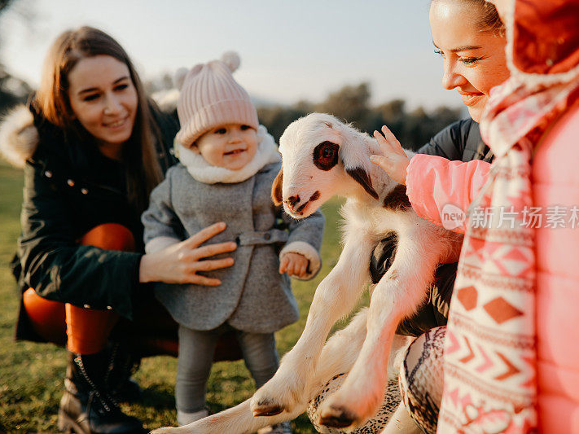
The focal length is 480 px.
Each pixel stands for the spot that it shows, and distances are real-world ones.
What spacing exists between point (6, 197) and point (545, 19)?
568 inches

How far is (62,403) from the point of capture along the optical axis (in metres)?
2.85

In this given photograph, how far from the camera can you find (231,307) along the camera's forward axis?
2.46 m

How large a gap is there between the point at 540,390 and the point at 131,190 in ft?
8.18

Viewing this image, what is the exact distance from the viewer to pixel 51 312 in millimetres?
2774

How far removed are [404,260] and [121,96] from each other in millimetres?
2118

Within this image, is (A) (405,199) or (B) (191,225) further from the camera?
(B) (191,225)

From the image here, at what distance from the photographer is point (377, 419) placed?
181 centimetres

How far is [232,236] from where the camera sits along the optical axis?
2.54 metres

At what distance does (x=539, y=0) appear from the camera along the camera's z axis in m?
1.03

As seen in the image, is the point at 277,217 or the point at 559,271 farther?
the point at 277,217

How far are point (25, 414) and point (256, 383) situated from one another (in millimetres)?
1439

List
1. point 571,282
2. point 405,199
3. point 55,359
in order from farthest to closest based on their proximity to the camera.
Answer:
point 55,359 > point 405,199 > point 571,282

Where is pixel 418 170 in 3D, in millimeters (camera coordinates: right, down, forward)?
(386, -139, 1426)

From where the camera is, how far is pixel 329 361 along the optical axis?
1.83 metres

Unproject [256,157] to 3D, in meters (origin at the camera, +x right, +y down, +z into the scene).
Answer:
(-0.18, -0.31, 2.51)

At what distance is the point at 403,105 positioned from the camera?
69.1ft

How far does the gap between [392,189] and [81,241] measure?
1.99 meters

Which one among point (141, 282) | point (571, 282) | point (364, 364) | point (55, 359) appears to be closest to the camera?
point (571, 282)

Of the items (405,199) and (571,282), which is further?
(405,199)

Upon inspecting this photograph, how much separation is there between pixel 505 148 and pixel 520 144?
0.11 feet

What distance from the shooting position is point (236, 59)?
269 centimetres

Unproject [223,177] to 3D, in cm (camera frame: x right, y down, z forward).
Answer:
(-33, -20, 243)
